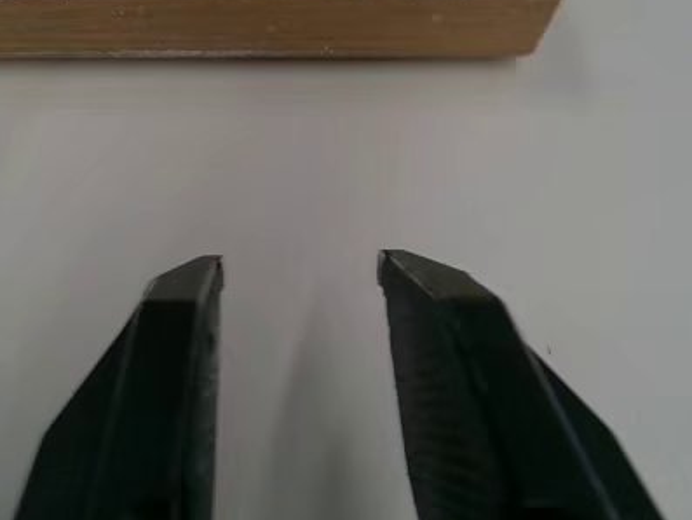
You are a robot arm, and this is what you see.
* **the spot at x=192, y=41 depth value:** 15.3cm
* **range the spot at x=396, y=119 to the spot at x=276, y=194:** 3.7cm
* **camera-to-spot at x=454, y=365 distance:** 7.2cm
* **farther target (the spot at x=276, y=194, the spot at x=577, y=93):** The spot at x=577, y=93
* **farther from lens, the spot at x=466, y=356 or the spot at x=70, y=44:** The spot at x=70, y=44
